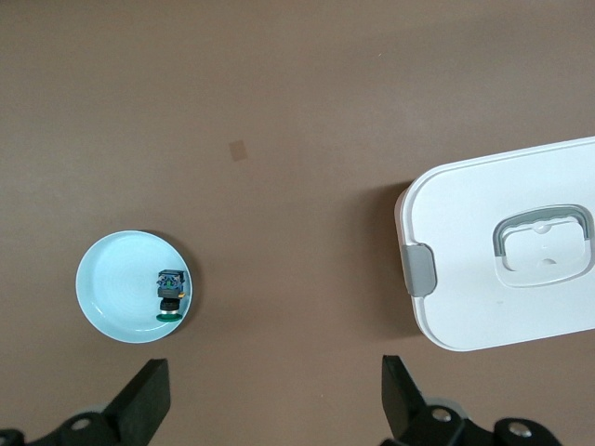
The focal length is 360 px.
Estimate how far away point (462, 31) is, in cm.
55.3
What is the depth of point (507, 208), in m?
0.431
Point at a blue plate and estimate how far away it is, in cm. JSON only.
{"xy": [121, 267], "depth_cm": 58.0}
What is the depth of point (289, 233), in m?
0.583
